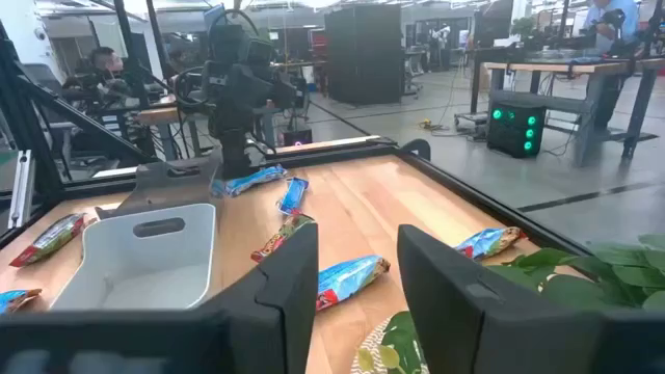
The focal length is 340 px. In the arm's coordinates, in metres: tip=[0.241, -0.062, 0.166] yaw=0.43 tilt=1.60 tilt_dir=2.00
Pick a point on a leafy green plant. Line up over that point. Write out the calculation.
Leafy green plant: pixel (624, 268)
Going straight down, the gripper lands: below the picture
Offset right in the picture: about 0.131 m
Offset up in the picture: about 0.048 m
Picture right, in the arm's axes = (cos(yaw), sin(yaw)) = (cos(0.43), sin(0.43)) = (0.909, 0.417)
Picture up, in the arm's axes = (-sin(yaw), cos(yaw)) = (-0.417, 0.909)
Move = offset right * picture right + offset up * picture up = 0.131 * (0.909, 0.417) + 0.048 * (-0.417, 0.909) = (0.099, 0.098) m
Target = tip + move = (0.241, -0.062) + (0.099, 0.098) = (0.340, 0.036) m
Length of the move = sqrt(0.099^2 + 0.098^2) = 0.139 m
Lined up to begin with (within 0.02 m)? 0.139 >= 0.02, so no
